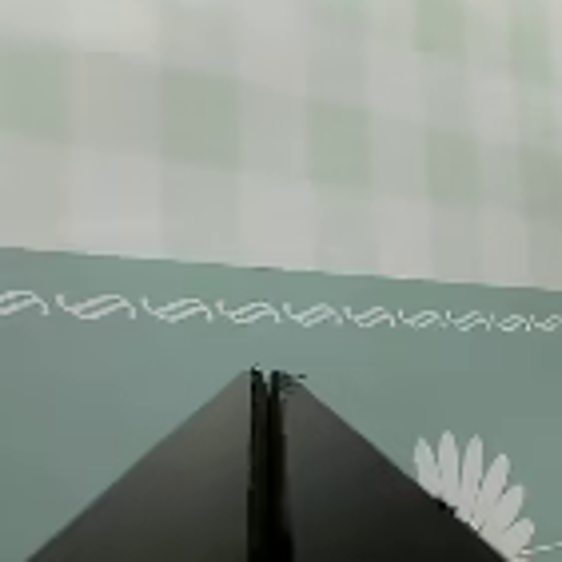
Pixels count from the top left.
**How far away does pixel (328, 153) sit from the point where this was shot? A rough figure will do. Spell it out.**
forty-two centimetres

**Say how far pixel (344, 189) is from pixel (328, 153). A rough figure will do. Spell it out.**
two centimetres

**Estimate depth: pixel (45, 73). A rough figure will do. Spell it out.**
thirty-four centimetres

